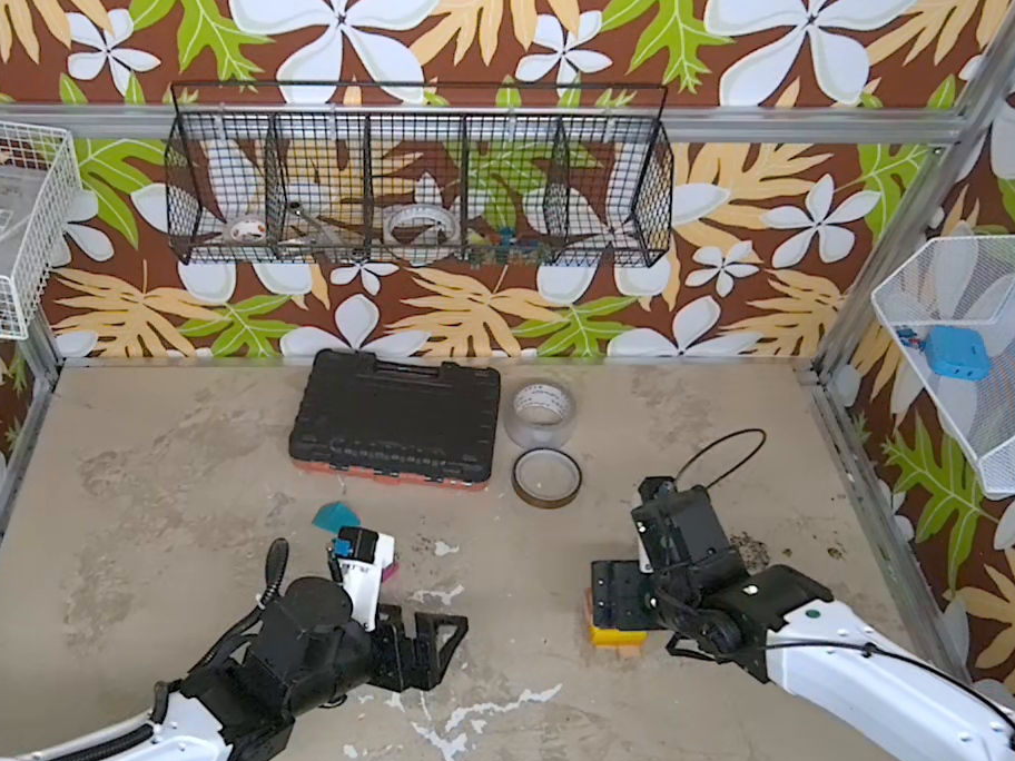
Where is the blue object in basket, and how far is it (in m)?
(955, 352), 0.873 m
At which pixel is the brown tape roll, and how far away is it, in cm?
(544, 477), 109.3 cm
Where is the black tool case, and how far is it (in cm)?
(427, 425), 108.7 cm
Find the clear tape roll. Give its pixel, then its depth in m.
(541, 413), 1.164 m
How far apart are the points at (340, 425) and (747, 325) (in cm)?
63.6
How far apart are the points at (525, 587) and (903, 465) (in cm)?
55.3
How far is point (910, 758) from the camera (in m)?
0.504
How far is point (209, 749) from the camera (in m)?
0.574
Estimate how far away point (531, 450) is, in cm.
111.1
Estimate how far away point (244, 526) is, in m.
1.046
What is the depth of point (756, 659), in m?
0.600
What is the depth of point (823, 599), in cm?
59.7
